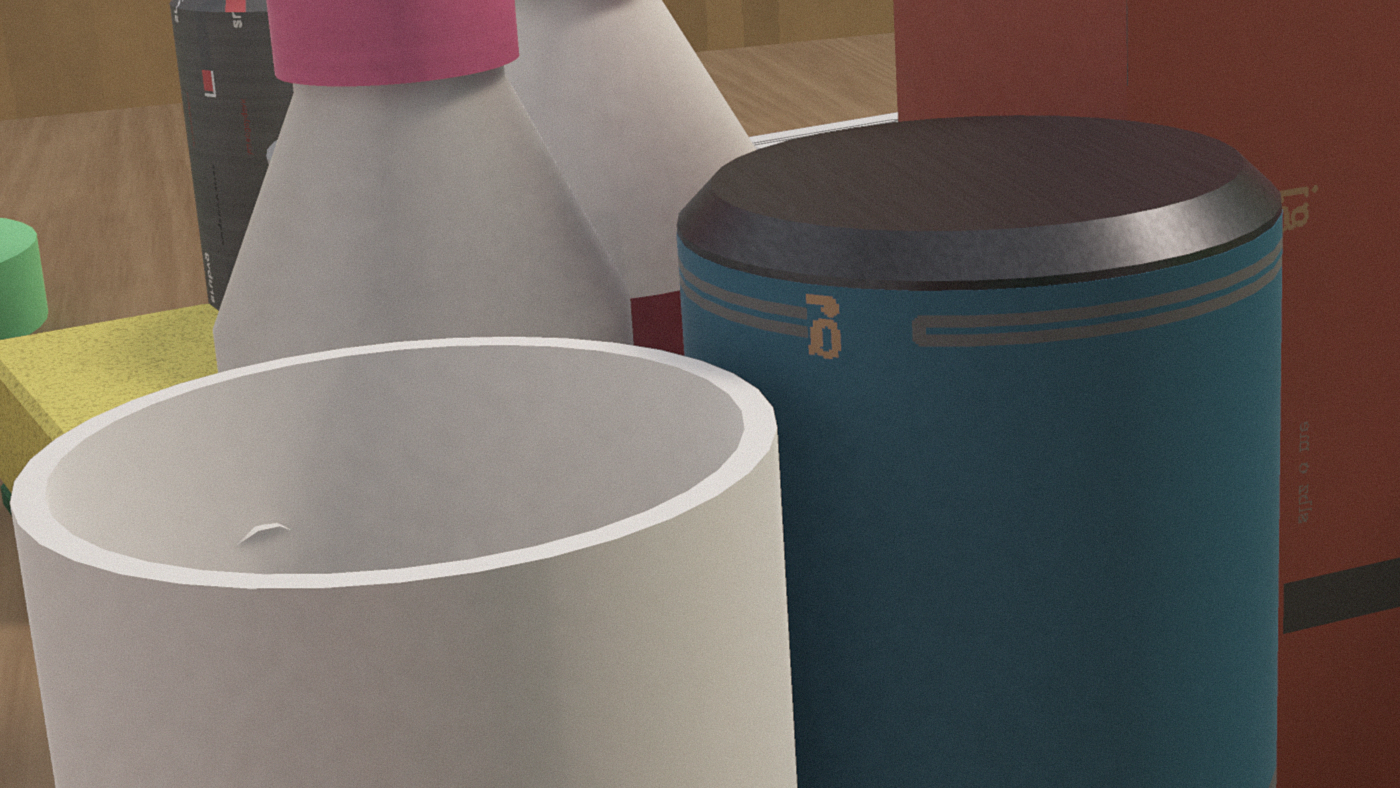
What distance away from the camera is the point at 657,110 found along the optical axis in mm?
361

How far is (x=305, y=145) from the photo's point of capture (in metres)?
0.283

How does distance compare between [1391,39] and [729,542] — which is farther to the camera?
[1391,39]

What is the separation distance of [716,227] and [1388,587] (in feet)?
0.413

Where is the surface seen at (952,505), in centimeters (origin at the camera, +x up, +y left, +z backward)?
(-1.1, -2.5, -23.8)

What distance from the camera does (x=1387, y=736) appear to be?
0.330 metres

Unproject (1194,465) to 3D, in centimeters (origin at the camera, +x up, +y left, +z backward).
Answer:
(-0.7, -5.1, -24.2)

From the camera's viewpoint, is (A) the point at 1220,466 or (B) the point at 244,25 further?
(B) the point at 244,25

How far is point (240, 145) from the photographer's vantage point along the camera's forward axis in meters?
0.577

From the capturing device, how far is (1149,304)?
0.234 meters

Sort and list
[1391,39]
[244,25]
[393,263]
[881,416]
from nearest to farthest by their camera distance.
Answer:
[881,416] < [393,263] < [1391,39] < [244,25]

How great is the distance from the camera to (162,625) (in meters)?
0.195

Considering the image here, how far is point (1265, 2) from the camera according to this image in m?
0.292

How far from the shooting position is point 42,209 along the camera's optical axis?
0.856 metres

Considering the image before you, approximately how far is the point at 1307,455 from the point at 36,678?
0.826ft

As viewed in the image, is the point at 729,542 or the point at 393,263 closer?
the point at 729,542

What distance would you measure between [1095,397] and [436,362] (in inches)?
2.80

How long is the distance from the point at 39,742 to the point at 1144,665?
243mm

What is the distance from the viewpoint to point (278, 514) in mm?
255

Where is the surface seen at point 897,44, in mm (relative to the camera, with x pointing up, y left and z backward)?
(51, -29, -345)

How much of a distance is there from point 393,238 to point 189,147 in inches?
13.19

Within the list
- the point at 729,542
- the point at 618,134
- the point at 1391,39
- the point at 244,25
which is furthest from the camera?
the point at 244,25

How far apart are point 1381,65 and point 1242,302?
7.4 centimetres
